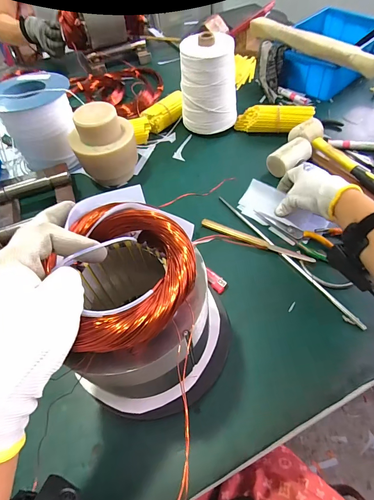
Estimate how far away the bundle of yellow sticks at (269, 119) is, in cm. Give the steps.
Endpoints: (238, 115), (312, 117)
Physical size: about 15.4 cm
Size in the image = sqrt((312 - 238)^2 + (117 - 115)^2) = 74 px
Focal length: about 300 px
Depth = focal length * physical size / size in the image = 300 * 15.4 / 74 = 62.4 cm
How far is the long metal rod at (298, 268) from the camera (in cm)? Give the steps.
Endpoints: (219, 197), (363, 330)
Physical size: about 30.1 cm
Size in the image = sqrt((363 - 219)^2 + (330 - 197)^2) = 196 px
Depth = focal length * physical size / size in the image = 300 * 30.1 / 196 = 46.1 cm
